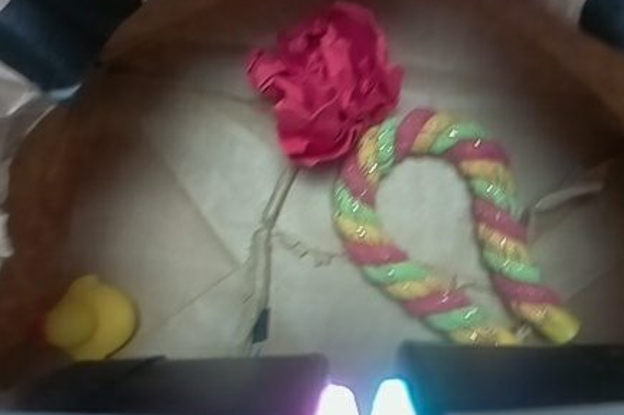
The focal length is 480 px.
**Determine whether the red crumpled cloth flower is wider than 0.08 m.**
no

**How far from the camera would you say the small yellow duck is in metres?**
approx. 0.181 m

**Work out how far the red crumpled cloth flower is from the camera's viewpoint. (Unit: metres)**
approx. 0.163 m

